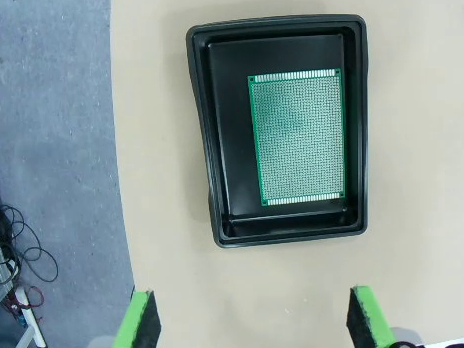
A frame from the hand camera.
<question>In this image, is the ESD tray @ column 222, row 140 narrower than 8.9 inches? Answer yes or no.</question>
<answer>Yes</answer>
<question>Estimate depth: the ESD tray @ column 222, row 140. Answer in inches. Tell me briefly.</question>
<answer>The range from the camera to the ESD tray @ column 222, row 140 is 12.3 inches.</answer>
